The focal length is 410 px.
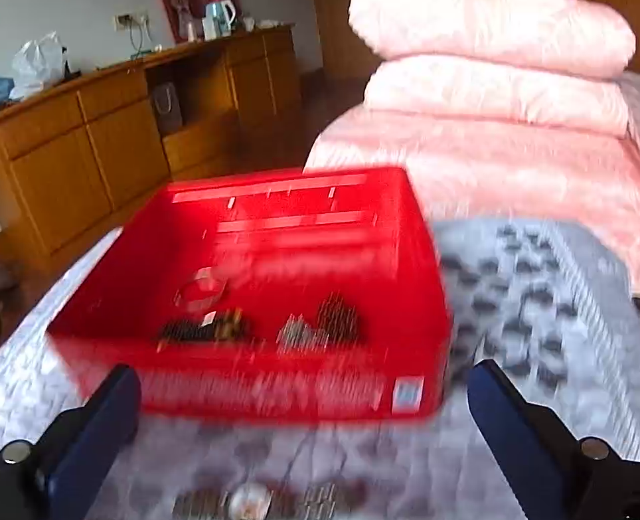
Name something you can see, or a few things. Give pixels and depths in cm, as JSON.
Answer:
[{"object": "red plastic box", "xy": [277, 386], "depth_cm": 21.0}, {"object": "wooden sideboard", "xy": [119, 134], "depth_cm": 158.4}, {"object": "wristwatch", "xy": [257, 507], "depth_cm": 18.4}, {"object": "white quilted cloth", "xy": [25, 380], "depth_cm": 27.5}]

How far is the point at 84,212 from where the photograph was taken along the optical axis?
151.4 cm

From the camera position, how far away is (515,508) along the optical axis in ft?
0.547

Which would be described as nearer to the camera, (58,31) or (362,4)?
(362,4)

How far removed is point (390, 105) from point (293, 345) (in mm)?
775

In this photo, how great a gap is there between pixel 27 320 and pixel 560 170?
0.829 metres

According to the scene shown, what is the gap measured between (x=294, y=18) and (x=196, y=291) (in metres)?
3.811

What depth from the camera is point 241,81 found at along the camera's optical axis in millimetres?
2270

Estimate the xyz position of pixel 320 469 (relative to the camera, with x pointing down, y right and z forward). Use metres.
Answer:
(0.118, 0.001, 0.209)

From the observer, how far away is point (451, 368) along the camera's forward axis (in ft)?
0.836

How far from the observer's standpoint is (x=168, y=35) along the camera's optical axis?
2.203 meters

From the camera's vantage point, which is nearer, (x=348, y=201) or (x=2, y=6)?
(x=348, y=201)

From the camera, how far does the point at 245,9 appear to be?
278.6cm

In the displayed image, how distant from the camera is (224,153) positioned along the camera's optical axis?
85.54 inches

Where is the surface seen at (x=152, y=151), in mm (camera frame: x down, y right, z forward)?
(-512, -795, 1779)

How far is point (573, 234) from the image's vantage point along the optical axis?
36.0 centimetres

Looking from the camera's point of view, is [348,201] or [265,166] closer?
[348,201]

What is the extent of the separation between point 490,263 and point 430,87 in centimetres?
63.7
